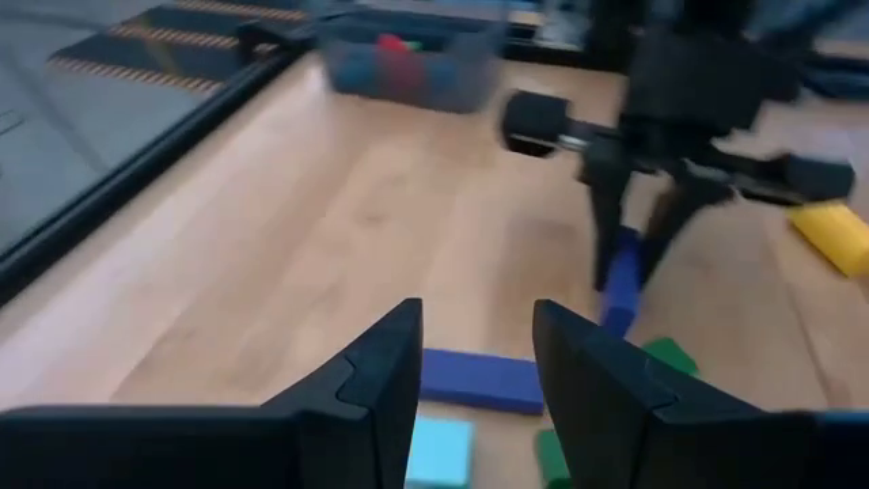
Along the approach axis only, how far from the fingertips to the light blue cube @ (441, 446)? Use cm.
6.3 centimetres.
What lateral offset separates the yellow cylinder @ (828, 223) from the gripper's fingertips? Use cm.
Right by 26.4 centimetres.
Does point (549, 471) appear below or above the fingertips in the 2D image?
Below.
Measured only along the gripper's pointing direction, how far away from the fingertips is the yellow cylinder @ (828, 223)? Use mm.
198 millimetres.
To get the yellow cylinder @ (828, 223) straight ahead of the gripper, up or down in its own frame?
Down.
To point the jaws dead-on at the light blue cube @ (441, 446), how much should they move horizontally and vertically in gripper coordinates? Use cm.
Left by 0.9 centimetres and down by 10.0 centimetres.
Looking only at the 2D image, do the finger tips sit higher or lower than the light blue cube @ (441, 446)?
Higher.
